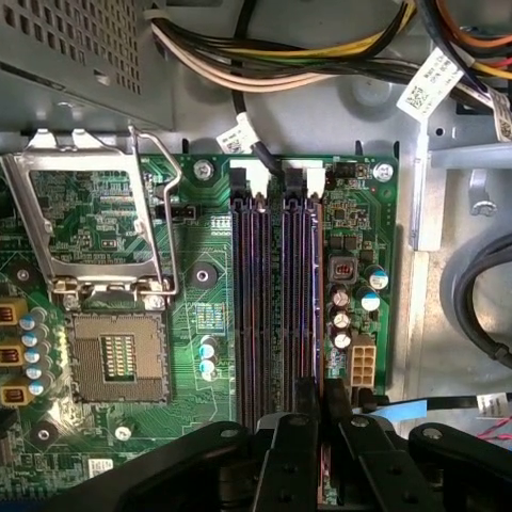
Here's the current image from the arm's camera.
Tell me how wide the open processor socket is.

1.6 in.

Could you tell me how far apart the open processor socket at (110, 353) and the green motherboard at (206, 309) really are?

1.8 in.

